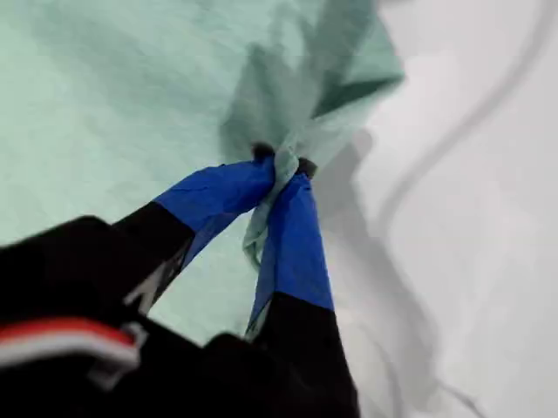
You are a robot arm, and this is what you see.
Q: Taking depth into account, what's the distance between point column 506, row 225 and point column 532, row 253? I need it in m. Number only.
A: 0.019
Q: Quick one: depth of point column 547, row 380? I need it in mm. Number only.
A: 236
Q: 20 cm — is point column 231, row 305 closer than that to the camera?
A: No
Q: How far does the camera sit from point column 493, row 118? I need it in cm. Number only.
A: 19.3
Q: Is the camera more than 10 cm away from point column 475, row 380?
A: Yes
